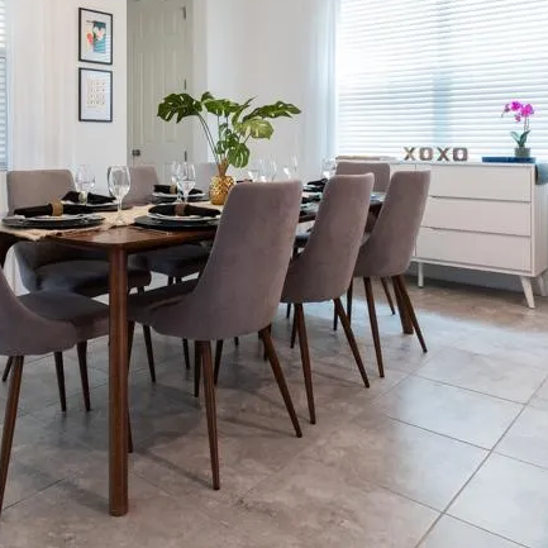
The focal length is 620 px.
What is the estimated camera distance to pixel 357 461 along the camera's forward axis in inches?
78.6

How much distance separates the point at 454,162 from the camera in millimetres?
4159

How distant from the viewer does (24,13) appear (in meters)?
3.67

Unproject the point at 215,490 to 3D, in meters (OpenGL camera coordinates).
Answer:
(-0.17, -0.63, -1.81)

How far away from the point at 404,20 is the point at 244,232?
11.9ft

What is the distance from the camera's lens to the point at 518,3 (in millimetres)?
4202

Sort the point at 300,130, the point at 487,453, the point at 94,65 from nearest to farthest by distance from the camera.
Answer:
the point at 487,453
the point at 94,65
the point at 300,130

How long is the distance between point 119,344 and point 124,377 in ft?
0.31

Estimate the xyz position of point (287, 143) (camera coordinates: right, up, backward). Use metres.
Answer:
(0.12, 1.14, -5.37)

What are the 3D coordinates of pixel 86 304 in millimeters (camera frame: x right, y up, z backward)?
(-612, -99, -2008)

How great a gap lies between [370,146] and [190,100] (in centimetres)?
277

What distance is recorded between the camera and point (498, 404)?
8.04 feet

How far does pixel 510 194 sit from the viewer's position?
393 cm

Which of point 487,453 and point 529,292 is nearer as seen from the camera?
point 487,453

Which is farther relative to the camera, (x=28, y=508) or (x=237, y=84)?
(x=237, y=84)

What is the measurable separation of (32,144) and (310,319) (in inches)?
80.3

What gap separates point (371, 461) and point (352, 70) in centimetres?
378

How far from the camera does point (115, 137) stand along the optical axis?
14.7ft

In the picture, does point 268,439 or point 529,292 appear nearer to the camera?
point 268,439

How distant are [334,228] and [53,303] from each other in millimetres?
1022

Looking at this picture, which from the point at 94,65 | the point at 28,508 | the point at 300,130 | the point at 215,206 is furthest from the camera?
the point at 300,130

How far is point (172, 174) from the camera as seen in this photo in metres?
2.56

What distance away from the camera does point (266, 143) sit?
5.50 metres
